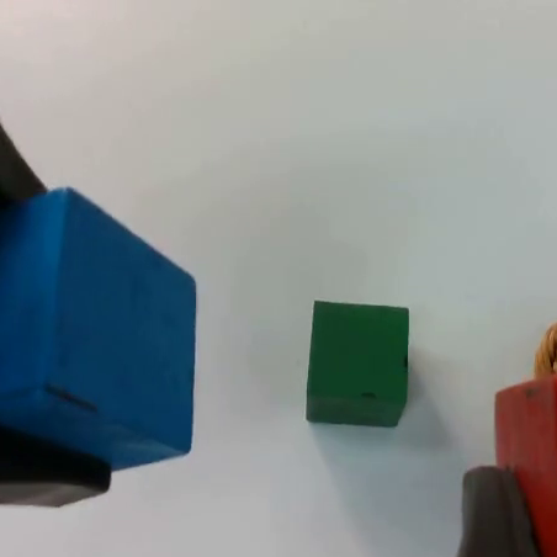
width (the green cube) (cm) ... 5
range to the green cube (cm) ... 36
